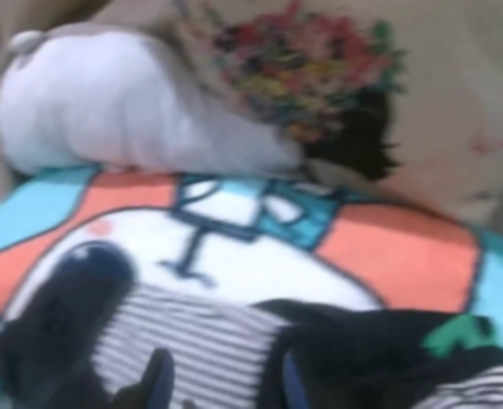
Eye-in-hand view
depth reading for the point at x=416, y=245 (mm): 249
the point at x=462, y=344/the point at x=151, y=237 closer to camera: point at x=462, y=344
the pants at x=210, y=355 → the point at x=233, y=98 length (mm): 219
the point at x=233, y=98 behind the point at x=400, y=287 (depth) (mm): 76
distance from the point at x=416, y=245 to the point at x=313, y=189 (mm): 111
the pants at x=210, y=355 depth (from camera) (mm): 167
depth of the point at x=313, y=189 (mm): 318
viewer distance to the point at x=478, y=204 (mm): 261
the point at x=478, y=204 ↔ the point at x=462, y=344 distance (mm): 172
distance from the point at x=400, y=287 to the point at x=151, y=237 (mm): 211
